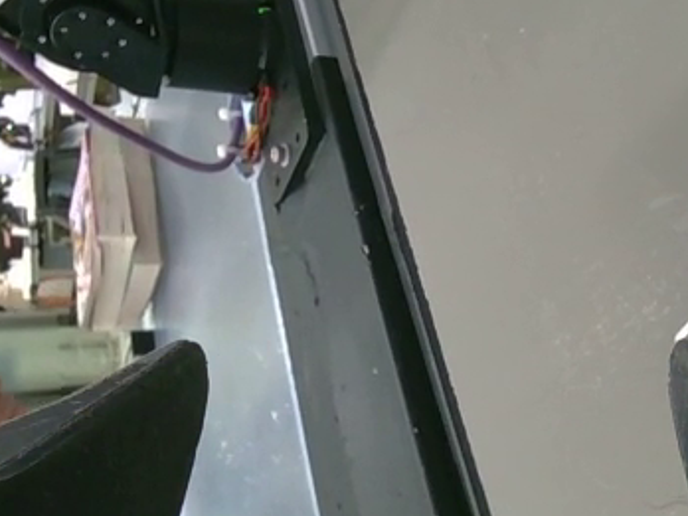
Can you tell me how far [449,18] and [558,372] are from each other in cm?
14.6

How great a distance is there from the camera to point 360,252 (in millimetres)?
375

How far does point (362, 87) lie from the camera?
1.286 feet

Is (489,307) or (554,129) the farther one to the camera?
(489,307)

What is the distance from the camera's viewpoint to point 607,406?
0.714ft

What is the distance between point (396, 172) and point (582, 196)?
13.0cm

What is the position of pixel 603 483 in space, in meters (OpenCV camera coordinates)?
(0.076, 0.066, 0.220)

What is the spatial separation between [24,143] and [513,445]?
3055 millimetres

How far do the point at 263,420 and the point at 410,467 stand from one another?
0.200 metres

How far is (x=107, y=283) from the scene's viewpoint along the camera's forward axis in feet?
2.713

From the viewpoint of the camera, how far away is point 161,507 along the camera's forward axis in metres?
0.131

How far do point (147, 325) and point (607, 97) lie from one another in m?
0.743

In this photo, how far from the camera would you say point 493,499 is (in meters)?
0.275

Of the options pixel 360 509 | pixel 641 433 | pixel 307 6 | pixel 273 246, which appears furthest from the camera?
pixel 273 246

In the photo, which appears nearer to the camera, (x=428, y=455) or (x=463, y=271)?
(x=463, y=271)

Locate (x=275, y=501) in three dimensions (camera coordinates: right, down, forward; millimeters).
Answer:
(-41, 151, 493)

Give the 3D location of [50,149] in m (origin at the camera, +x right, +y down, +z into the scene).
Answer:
(-1.060, -0.399, 3.000)

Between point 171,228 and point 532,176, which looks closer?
point 532,176

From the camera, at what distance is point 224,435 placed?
606mm

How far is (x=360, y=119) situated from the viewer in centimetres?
39.8

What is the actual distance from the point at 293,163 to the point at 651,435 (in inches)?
11.19

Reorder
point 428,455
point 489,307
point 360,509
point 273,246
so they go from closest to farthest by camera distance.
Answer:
point 489,307 < point 428,455 < point 360,509 < point 273,246

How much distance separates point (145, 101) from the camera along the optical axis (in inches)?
36.93
